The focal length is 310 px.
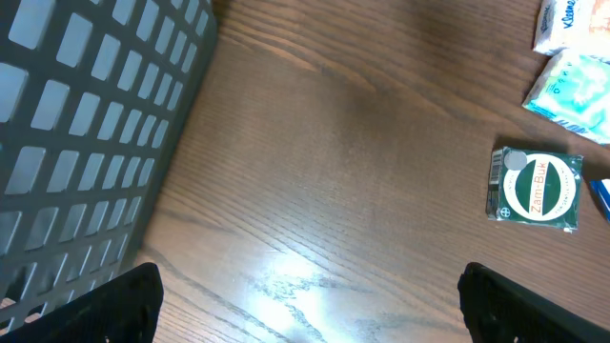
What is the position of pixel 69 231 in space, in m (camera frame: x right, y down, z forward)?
(-0.156, 0.038, 0.200)

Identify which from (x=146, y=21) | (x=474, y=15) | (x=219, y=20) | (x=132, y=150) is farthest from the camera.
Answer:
(x=219, y=20)

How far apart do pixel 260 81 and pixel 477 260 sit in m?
0.271

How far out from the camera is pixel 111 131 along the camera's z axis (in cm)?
20.8

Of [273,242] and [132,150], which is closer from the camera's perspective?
[132,150]

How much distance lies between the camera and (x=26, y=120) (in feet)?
0.481

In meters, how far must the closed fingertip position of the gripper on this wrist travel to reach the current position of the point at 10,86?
0.154

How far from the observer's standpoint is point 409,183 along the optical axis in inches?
11.53

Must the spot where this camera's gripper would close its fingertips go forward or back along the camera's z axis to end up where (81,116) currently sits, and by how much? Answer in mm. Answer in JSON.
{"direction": "forward", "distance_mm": 82}

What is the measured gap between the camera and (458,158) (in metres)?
0.288

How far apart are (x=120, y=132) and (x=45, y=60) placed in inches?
2.96

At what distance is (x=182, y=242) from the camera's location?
32.0 cm

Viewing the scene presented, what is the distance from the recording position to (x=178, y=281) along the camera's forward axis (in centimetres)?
31.8

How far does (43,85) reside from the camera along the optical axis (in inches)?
5.87

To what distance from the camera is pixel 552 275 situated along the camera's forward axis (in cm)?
27.3

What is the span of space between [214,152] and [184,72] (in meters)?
0.084

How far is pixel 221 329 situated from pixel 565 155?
0.351 meters

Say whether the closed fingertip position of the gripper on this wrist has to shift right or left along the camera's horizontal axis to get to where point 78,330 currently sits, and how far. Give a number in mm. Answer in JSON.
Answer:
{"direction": "left", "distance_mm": 45}

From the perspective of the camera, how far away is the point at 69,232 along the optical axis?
0.660 feet

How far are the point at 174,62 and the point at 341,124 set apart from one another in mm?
157

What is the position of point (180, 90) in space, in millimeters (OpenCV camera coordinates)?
(-114, -75, 279)

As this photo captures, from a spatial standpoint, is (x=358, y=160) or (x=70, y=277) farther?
(x=358, y=160)

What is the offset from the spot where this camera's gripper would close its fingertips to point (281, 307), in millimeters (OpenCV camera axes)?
(-24, 99, 208)

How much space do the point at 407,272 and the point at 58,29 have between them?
0.304 m

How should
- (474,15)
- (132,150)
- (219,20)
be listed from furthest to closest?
(219,20), (474,15), (132,150)

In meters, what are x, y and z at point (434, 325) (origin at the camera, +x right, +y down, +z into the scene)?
(0.117, 0.141, 0.283)

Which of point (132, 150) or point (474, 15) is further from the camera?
point (474, 15)
